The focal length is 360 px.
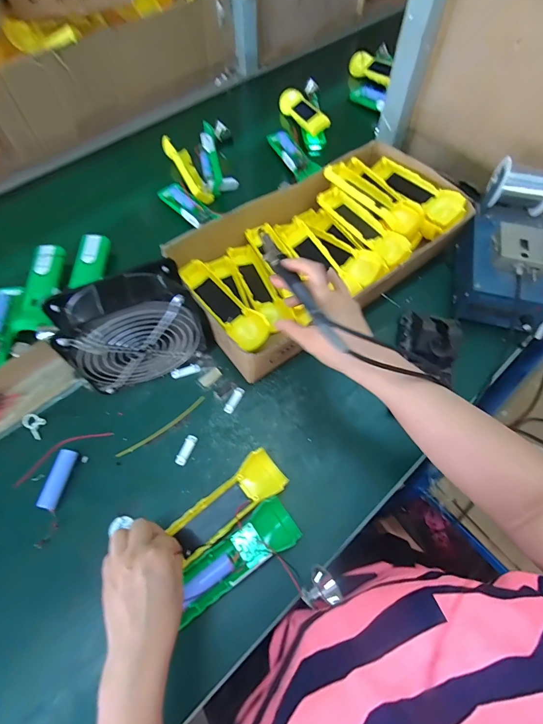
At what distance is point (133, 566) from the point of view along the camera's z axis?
0.32 meters

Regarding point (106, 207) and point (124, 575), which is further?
point (106, 207)

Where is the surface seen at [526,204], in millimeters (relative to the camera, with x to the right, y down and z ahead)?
(367, -227, 522)

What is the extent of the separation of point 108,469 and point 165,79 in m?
0.85

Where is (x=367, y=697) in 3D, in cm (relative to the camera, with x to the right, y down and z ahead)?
(5.6, 19.4, 21.0)

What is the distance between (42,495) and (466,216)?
26.16 inches

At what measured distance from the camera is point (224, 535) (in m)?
0.39

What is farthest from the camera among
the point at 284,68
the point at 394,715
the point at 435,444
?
the point at 284,68

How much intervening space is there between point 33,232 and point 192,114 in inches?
20.86

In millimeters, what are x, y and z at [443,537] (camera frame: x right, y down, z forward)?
(394, 401, 830)

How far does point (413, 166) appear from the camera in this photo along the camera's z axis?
589 mm

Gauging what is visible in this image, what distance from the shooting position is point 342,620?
279mm

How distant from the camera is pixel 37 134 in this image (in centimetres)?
71.0

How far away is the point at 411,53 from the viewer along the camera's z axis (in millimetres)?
583

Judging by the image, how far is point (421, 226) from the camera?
552 millimetres

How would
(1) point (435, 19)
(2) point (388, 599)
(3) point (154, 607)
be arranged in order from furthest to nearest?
(1) point (435, 19)
(3) point (154, 607)
(2) point (388, 599)

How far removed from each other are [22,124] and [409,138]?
2.417 feet

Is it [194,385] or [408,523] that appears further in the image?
[408,523]

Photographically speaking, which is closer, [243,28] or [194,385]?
[194,385]

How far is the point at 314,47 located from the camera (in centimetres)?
102.1

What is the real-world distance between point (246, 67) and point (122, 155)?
410mm

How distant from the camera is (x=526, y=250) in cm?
48.3

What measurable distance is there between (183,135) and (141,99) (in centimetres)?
18.5
